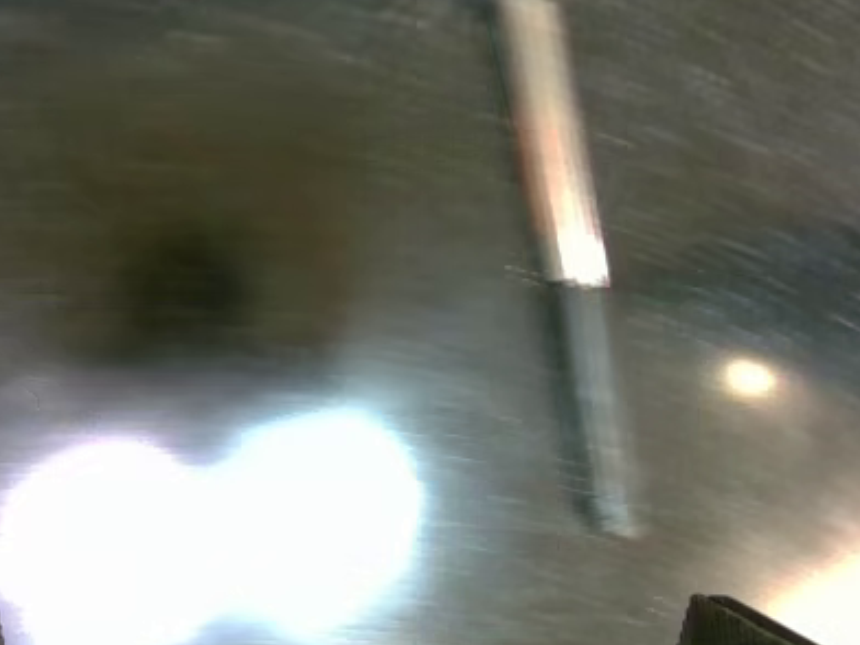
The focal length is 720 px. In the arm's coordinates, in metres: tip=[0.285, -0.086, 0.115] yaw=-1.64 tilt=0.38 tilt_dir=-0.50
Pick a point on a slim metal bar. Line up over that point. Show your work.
Slim metal bar: at (567, 275)
Spot straight below the gripper: (284, 440)
Error right in the picture ≈ 0.083 m
Error up in the picture ≈ 0.049 m
Picture right, in the arm's axes = (cos(yaw), sin(yaw)) = (cos(-1.64), sin(-1.64)) = (-0.069, -0.998)
Picture up, in the arm's axes = (-sin(yaw), cos(yaw)) = (0.998, -0.069)
Move = error right × picture right + error up × picture up = 0.083 × (-0.069, -0.998) + 0.049 × (0.998, -0.069) = (0.043, -0.086) m
New position = tip + move = (0.285, -0.086) + (0.043, -0.086) = (0.328, -0.172) m
Distance to move = √(0.043² + (-0.086)²) = 0.096 m
Lined up to begin with (within 0.02 m)? 0.096 ≥ 0.02, so no
